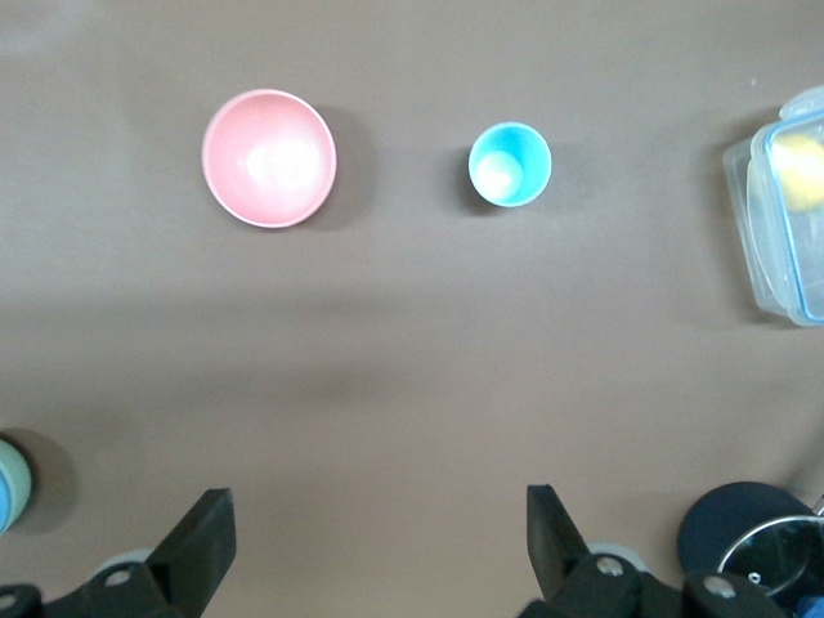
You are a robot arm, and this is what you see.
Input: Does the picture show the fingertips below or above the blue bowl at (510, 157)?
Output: below
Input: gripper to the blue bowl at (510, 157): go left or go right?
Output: right
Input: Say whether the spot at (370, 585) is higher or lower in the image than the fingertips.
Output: lower
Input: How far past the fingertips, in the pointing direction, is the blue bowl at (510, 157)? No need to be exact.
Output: 39 cm
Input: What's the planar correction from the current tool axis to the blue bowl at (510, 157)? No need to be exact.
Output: right: 12 cm, up: 18 cm
